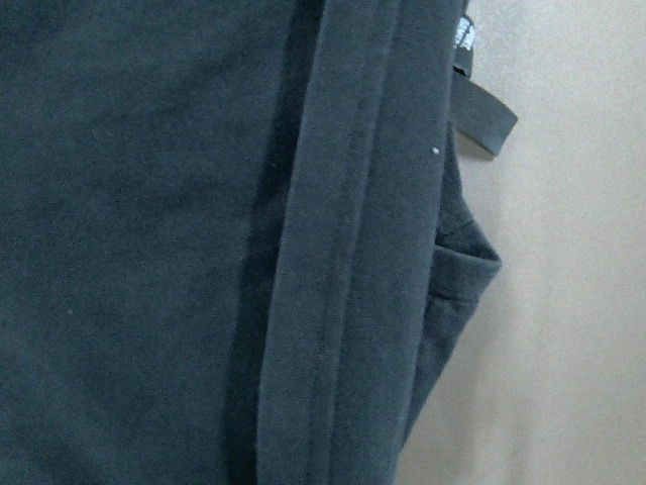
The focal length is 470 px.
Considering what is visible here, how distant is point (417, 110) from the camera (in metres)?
0.14

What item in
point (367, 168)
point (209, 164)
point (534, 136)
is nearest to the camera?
point (367, 168)

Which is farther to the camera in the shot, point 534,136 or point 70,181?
point 534,136

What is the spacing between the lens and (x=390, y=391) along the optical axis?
0.13m

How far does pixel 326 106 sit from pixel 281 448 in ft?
0.32

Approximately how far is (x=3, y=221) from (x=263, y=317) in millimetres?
85

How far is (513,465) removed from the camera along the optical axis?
0.538 feet

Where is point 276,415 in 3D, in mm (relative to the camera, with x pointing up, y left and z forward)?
(-49, 13, 130)

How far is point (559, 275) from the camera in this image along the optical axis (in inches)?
6.78

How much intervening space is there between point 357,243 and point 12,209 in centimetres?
10.7

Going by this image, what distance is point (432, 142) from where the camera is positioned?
139mm

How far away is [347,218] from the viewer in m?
0.13

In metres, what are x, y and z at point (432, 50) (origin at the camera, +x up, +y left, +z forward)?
(0.059, -0.033, 0.143)

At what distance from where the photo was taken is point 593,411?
0.17m

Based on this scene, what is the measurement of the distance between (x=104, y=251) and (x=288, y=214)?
61mm

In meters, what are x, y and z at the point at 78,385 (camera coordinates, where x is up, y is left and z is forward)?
(-0.044, 0.075, 0.143)

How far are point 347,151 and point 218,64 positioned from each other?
0.06 meters

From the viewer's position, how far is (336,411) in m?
0.13

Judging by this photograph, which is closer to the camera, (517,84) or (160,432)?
(160,432)

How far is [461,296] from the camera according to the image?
155 mm

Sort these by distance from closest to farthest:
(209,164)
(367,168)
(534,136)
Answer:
(367,168), (209,164), (534,136)

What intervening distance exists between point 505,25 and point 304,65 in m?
0.08

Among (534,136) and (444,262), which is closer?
(444,262)
